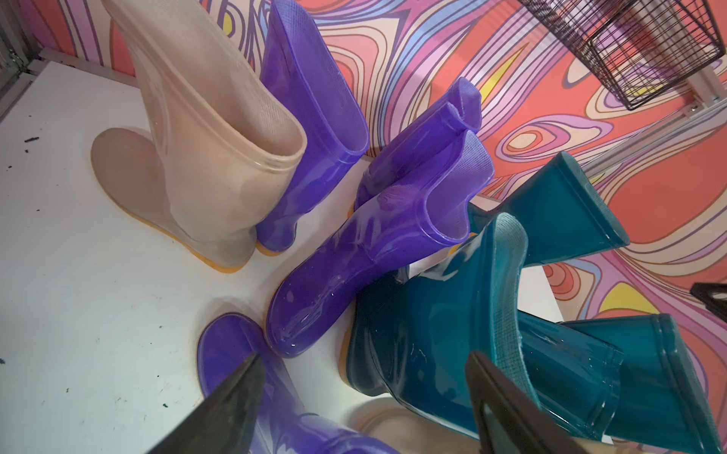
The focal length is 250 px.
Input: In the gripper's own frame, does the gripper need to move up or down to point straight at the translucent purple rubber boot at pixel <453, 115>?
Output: up
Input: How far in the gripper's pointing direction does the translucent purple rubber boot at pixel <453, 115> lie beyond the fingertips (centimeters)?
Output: 24.9
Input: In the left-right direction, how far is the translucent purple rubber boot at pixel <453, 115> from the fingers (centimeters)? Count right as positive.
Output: 10.1
